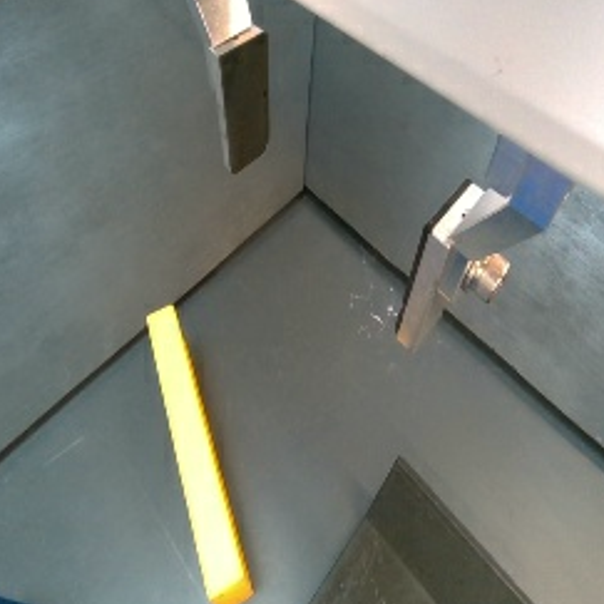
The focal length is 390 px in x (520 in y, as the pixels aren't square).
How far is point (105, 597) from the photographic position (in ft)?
0.797

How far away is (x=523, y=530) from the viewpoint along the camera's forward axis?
26.4 centimetres

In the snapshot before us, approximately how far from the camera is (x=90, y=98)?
298mm

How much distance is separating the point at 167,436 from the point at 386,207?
241 mm

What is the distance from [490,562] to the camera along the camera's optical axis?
0.222 metres

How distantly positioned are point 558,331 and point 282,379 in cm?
21.4

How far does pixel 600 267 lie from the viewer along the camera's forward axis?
0.284 m

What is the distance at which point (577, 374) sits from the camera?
28.9cm

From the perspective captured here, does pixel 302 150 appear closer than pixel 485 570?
No

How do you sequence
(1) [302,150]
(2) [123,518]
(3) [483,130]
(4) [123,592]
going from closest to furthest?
(4) [123,592] → (2) [123,518] → (3) [483,130] → (1) [302,150]

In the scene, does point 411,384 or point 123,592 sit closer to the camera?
point 123,592

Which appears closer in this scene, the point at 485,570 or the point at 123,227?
the point at 485,570

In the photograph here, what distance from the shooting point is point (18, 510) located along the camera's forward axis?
0.873 ft

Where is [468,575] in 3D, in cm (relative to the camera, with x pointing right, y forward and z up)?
(9.8, 22.7, -12.1)

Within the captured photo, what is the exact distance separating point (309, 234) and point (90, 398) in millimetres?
222

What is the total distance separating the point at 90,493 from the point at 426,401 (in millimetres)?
255

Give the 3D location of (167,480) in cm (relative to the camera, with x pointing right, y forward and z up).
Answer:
(-9.7, 27.7, -9.7)

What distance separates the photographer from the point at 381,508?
0.255 meters

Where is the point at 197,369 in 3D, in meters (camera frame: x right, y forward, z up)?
(-0.086, 0.319, -0.041)

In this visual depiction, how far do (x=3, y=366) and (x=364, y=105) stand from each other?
1.124ft

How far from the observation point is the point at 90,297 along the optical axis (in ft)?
0.998

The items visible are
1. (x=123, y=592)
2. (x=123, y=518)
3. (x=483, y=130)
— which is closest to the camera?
(x=123, y=592)

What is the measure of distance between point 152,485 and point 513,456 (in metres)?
0.264
